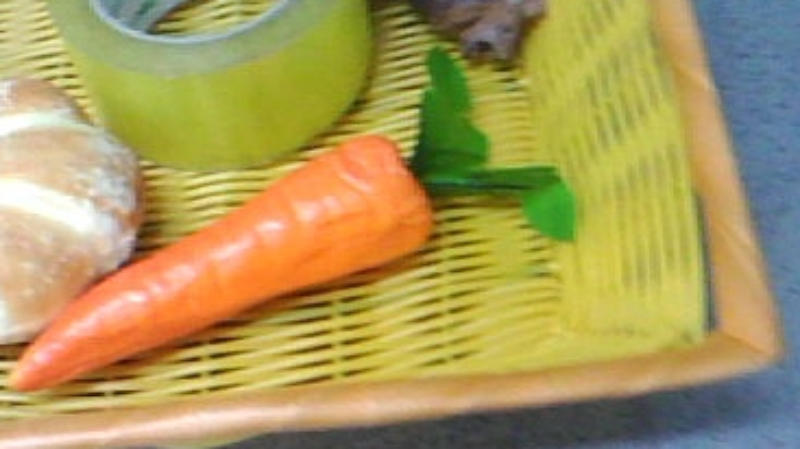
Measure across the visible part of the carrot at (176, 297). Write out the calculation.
True size ≈ 14.0 cm
Opposite edges: (10, 381), (415, 178)
Size in the image = √((415 - 10)² + (381 - 178)²) = 453 px
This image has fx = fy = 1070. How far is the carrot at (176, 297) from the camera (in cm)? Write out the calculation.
Depth = focal length · true size / size in the image = 1070 · 14.0 / 453 = 33.1 cm
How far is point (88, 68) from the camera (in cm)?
36.4
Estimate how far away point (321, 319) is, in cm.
35.6
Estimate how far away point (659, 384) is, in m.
0.278
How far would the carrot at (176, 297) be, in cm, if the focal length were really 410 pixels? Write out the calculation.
Depth = focal length · true size / size in the image = 410 · 14.0 / 453 = 12.7 cm
